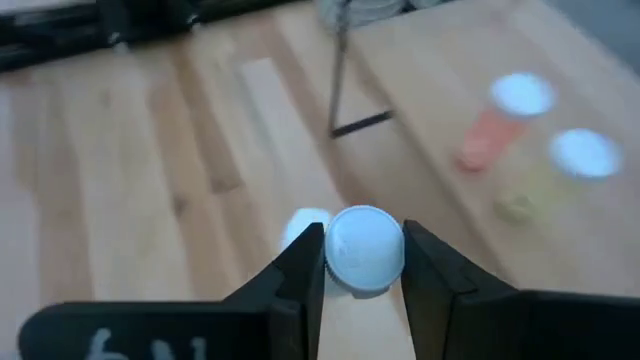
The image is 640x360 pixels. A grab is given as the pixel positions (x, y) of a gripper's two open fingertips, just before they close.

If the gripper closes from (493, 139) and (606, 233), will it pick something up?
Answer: No

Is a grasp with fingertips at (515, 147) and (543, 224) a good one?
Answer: No

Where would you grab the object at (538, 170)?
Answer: [[538, 145], [566, 224]]

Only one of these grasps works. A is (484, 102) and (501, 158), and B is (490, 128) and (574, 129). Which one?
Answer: A

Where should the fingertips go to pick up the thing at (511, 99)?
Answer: [[486, 103], [506, 157]]

